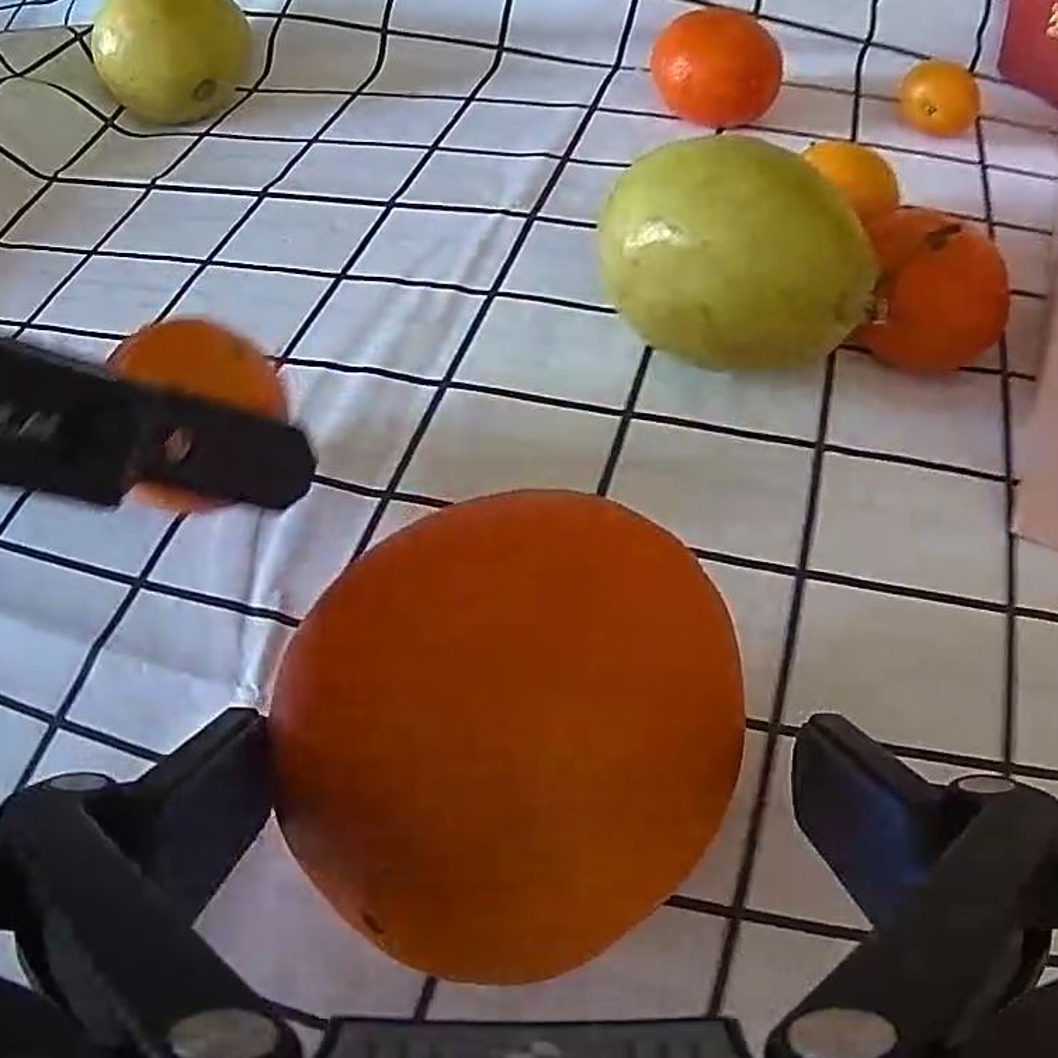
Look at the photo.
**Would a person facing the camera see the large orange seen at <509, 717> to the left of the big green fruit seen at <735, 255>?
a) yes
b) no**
b

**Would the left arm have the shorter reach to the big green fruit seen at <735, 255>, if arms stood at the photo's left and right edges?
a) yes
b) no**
b

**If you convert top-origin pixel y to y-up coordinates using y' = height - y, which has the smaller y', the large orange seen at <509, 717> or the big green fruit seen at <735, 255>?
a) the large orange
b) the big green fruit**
a

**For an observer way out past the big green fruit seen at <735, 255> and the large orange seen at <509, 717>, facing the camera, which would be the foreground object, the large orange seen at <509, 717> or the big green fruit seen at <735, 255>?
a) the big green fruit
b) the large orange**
a

